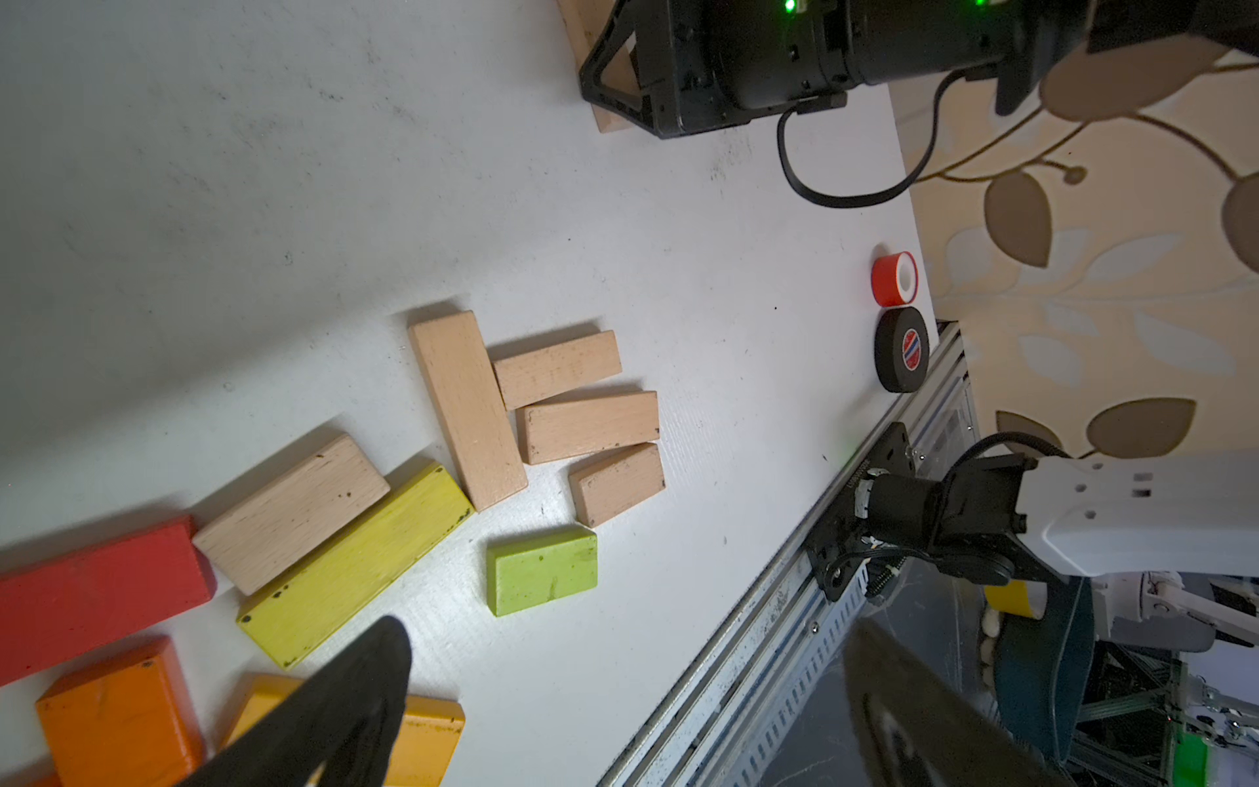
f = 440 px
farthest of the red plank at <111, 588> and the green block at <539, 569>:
green block
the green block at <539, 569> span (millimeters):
60
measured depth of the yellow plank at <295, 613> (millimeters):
175
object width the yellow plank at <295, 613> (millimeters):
30
